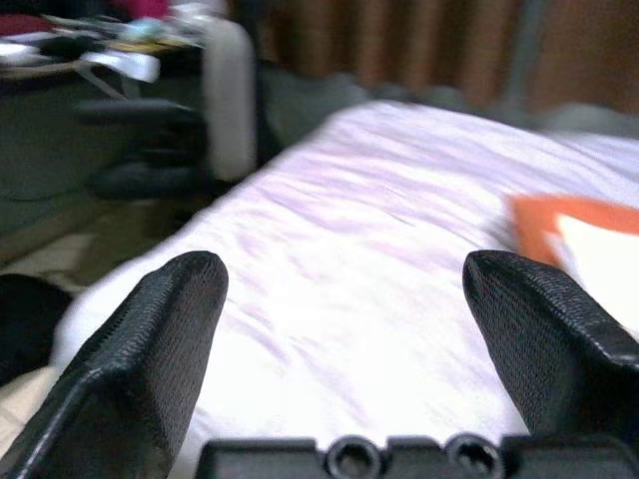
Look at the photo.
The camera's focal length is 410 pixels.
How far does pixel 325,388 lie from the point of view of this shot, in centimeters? Roughly 33.1 cm
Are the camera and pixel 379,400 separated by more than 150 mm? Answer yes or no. Yes
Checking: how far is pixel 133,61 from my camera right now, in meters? Roughly 0.929 m
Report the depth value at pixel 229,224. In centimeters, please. Roughly 60.4 cm
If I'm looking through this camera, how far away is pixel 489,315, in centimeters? Roughly 9.0 cm
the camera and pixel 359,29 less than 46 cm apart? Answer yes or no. No
